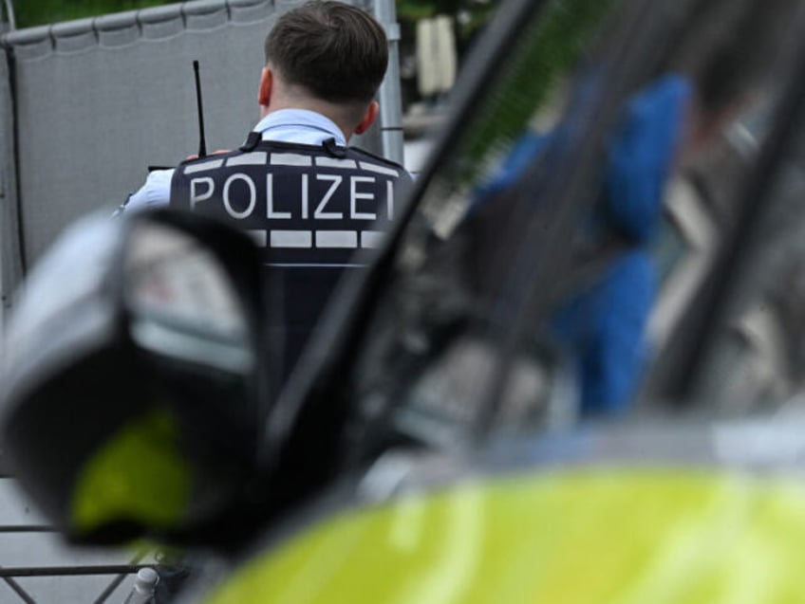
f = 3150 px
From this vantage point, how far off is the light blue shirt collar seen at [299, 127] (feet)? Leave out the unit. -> 14.5
